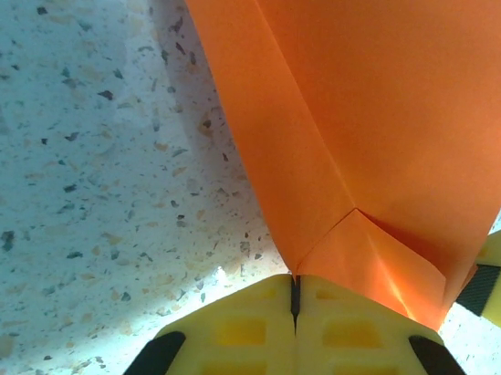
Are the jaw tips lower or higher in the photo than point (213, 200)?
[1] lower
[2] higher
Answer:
1
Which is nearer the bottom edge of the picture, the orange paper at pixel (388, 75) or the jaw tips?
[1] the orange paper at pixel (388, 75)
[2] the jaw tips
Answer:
2
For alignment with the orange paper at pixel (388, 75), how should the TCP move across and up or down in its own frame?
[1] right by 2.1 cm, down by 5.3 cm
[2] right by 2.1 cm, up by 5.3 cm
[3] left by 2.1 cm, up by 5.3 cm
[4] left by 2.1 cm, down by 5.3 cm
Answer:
2
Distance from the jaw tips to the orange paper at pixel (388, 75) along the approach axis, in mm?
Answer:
18 mm.
